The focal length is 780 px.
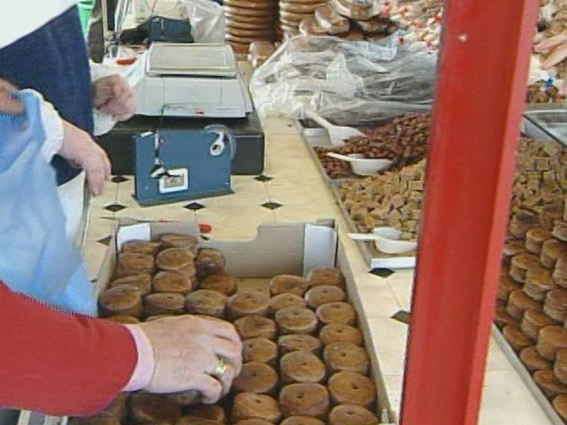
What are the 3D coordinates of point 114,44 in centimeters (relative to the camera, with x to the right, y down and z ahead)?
(-81, -80, 375)

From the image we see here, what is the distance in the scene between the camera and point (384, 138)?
290cm

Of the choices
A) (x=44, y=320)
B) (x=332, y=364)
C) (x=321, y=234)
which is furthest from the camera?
(x=321, y=234)

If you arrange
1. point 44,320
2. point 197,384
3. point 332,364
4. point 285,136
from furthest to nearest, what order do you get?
1. point 285,136
2. point 332,364
3. point 197,384
4. point 44,320

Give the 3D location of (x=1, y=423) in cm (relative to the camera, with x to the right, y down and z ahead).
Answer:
(-35, 26, 99)

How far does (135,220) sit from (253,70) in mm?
2780

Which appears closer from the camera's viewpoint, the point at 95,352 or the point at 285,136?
the point at 95,352

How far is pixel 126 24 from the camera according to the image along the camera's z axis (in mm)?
4388

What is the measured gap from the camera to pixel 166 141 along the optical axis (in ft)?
7.65

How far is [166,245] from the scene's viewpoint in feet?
5.47

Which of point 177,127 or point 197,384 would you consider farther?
point 177,127

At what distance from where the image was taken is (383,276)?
2083 millimetres

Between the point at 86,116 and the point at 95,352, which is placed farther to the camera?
the point at 86,116

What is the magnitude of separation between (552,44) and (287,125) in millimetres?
2062

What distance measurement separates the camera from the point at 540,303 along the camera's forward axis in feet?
5.50

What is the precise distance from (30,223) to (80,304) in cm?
16

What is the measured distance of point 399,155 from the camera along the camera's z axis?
279cm

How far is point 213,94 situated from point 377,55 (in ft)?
4.73

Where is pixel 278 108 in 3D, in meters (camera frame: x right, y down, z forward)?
(-0.02, -0.46, 3.44)

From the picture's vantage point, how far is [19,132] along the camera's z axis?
2.96ft

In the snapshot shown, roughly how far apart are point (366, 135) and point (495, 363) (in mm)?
1490

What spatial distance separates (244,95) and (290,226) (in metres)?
1.05

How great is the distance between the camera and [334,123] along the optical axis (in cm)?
323
